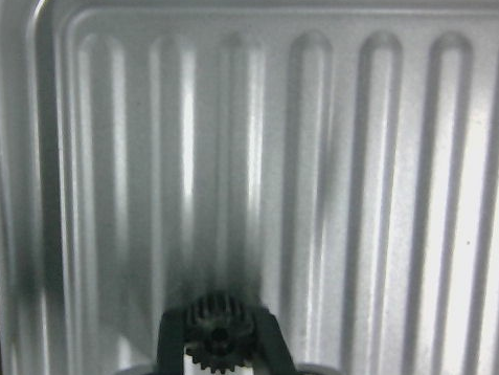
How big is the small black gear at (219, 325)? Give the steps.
Real size: about 2.4 cm
Endpoints: (219, 291), (219, 371)
Apparent size = 371 - 291 = 80 px
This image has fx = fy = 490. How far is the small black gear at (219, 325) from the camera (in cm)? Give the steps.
Distance from the camera = focal length * real size / apparent size = 490 * 2.4 / 80 = 14.7 cm
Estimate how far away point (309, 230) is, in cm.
15.2
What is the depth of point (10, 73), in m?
0.14
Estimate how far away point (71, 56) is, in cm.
14.0
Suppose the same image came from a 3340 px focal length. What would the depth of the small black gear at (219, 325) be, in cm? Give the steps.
Distance from the camera = focal length * real size / apparent size = 3340 * 2.4 / 80 = 100.2 cm
